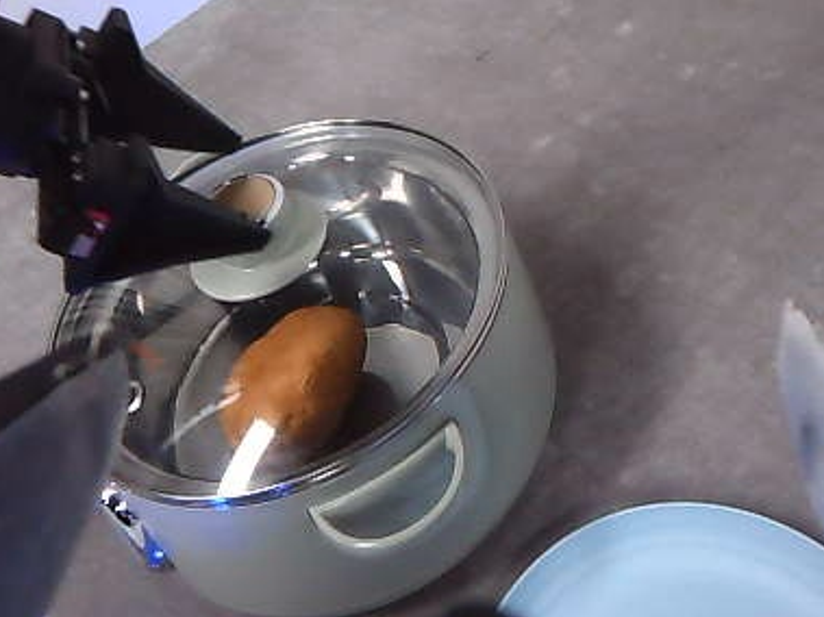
Q: Report the depth value at the potato. Roughly is fine. Say it as you would aloud.
A: forty-nine centimetres
Q: How far back from the lens is the lid? Roughly is fine. Say it as you would aloud.
A: fifty-eight centimetres
Q: How broad is the potato? Roughly is fine. Say it as you would aloud.
A: six centimetres
Q: What distance is the steamer from the camera at? Roughly is fine. Say it as you would aloud.
A: forty-four centimetres
